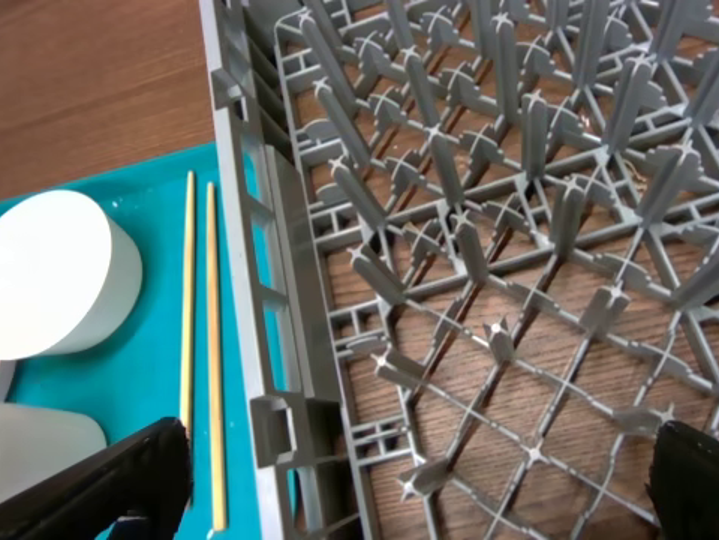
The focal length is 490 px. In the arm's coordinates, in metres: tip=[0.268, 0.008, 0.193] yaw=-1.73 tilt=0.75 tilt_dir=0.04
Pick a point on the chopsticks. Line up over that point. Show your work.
Chopsticks: pixel (214, 330)
Going straight down, the gripper lands at: (484, 429)
Offset right in the image ≈ -0.182 m
Offset up in the image ≈ 0.064 m
Image right, in the arm's axes = (cos(yaw), sin(yaw)) = (cos(-1.73), sin(-1.73)) = (-0.159, -0.987)
Image up, in the arm's axes = (-sin(yaw), cos(yaw)) = (0.987, -0.159)
Move = offset right · image right + offset up · image up = -0.182 · (-0.159, -0.987) + 0.064 · (0.987, -0.159) = (0.092, 0.169) m
New position = tip + move = (0.268, 0.008) + (0.092, 0.169) = (0.360, 0.177) m
Length of the move = √(0.092² + 0.169²) = 0.192 m
Already lined up (within 0.02 m)? 0.192 ≥ 0.02, so no
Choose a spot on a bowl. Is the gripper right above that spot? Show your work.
Bowl: pixel (48, 278)
Going straight down, the gripper lands at: (484, 429)
Offset right in the image ≈ -0.288 m
Offset up in the image ≈ 0.096 m
Image right, in the arm's axes = (cos(yaw), sin(yaw)) = (cos(-1.73), sin(-1.73)) = (-0.159, -0.987)
Image up, in the arm's axes = (-sin(yaw), cos(yaw)) = (0.987, -0.159)
Move = offset right · image right + offset up · image up = -0.288 · (-0.159, -0.987) + 0.096 · (0.987, -0.159) = (0.141, 0.269) m
New position = tip + move = (0.268, 0.008) + (0.141, 0.269) = (0.409, 0.277) m
Length of the move = √(0.141² + 0.269²) = 0.304 m
Lined up (within 0.02 m)? 0.304 ≥ 0.02, so no
